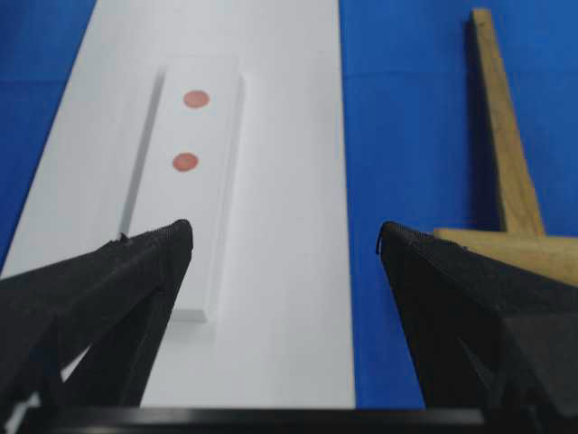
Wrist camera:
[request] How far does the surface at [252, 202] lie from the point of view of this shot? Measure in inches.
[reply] 15.4 inches
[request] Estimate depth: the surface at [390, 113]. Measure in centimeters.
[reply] 43.6 centimeters
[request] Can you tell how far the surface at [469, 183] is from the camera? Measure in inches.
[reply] 15.6 inches
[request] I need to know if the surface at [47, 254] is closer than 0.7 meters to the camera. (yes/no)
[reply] yes
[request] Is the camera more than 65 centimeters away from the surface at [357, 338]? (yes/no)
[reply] no
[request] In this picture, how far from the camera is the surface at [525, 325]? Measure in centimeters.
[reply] 9.0 centimeters
